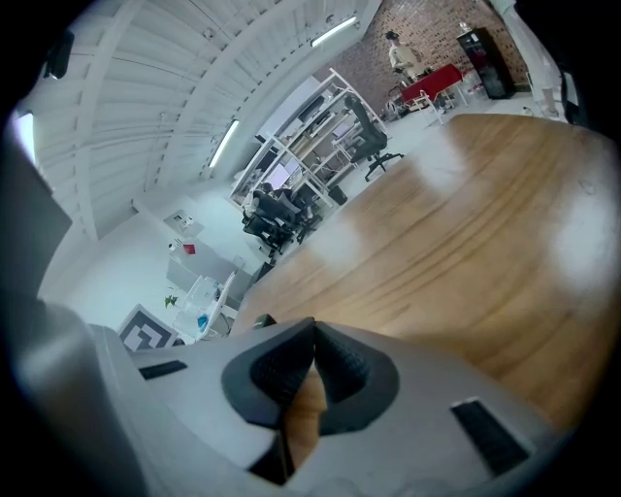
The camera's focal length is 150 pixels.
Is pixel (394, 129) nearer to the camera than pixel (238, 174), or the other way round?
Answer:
Pixel (394, 129)
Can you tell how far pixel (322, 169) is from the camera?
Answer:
314 cm
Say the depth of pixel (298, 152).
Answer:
276 cm
